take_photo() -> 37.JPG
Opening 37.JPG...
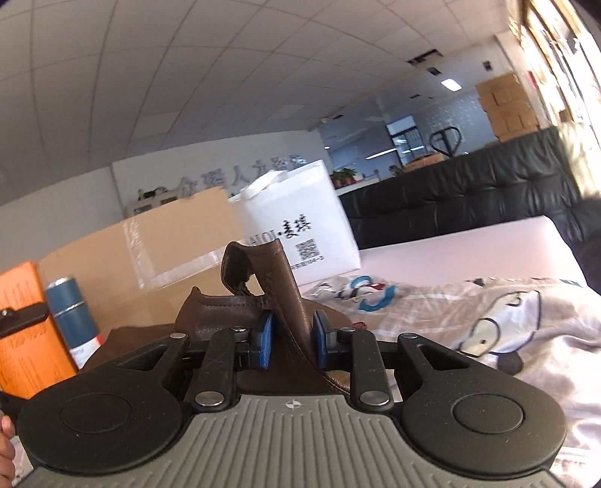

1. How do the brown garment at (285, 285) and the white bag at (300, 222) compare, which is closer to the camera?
The brown garment.
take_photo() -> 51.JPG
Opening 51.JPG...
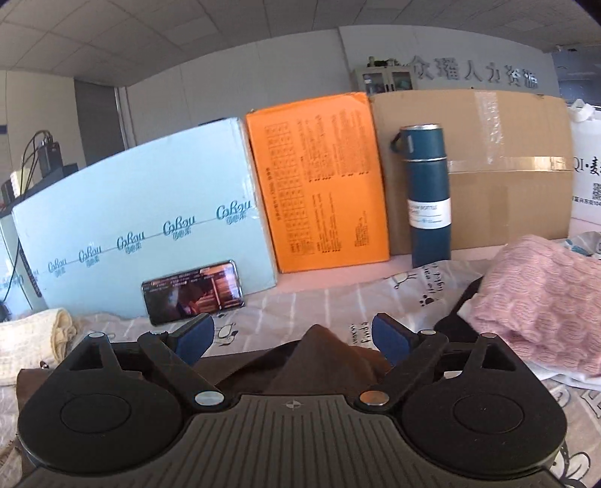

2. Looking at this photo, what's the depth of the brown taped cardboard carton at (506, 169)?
35.8 cm.
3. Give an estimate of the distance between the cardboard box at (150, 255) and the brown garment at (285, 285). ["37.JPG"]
42.0 cm.
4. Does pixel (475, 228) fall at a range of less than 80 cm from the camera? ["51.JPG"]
Yes.
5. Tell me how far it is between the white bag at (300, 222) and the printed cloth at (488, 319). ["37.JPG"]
45.9 cm.
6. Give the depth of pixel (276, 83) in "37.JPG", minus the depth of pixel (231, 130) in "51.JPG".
283.6 cm.
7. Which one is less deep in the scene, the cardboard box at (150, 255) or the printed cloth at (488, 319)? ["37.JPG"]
The printed cloth.
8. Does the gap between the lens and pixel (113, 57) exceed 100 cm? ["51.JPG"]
Yes.
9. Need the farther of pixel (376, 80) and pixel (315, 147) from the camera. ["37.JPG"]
Pixel (315, 147).
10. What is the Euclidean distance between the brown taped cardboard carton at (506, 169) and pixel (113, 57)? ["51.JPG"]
378.3 cm.
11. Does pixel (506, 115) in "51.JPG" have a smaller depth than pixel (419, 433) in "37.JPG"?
No.
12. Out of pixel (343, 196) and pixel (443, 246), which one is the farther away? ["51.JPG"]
Pixel (343, 196).
